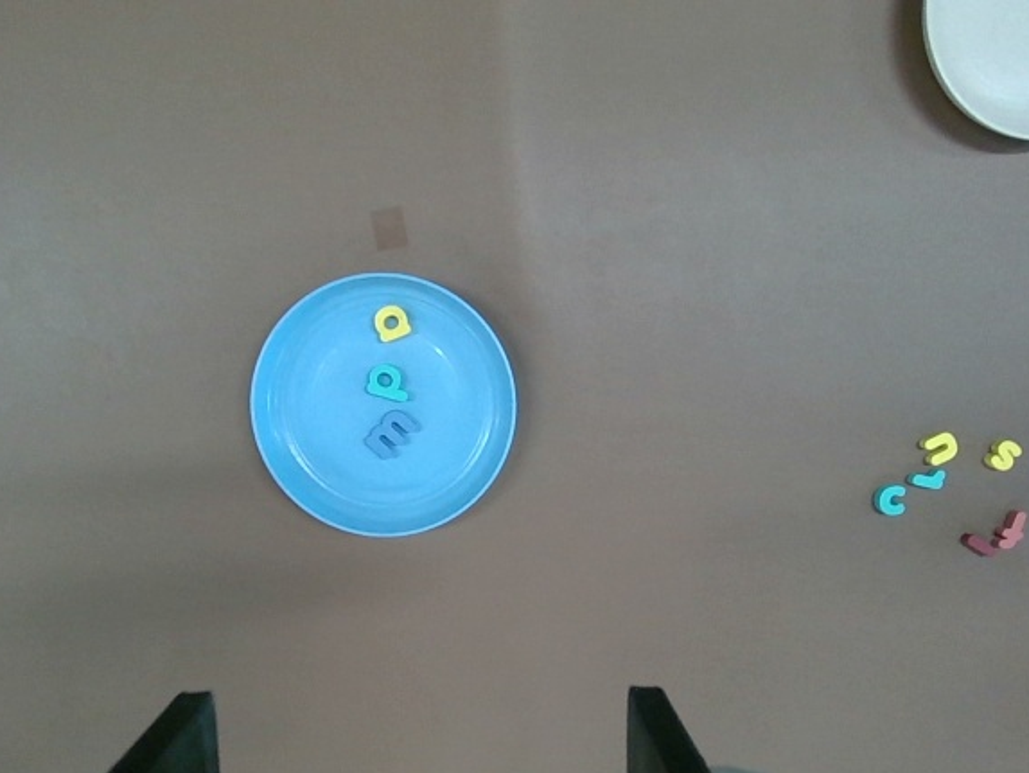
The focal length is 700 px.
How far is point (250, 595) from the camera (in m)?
0.56
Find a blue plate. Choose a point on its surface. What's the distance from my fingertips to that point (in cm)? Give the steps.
Where the fingertips would meet: pixel (425, 702), depth: about 16.4 cm
Blue plate: pixel (385, 426), depth: about 53.5 cm
Forward = object depth - fingertip depth = 53.5 - 16.4 = 37.1 cm
Right of the fingertips: about -5.4 cm
Down from the fingertips: about -7.2 cm
Distance = sqrt(forward^2 + right^2 + down^2) = sqrt(37.1^2 + (-5.4)^2 + (-7.2)^2) = 38.2 cm
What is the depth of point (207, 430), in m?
0.54
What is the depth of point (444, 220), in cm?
52.3
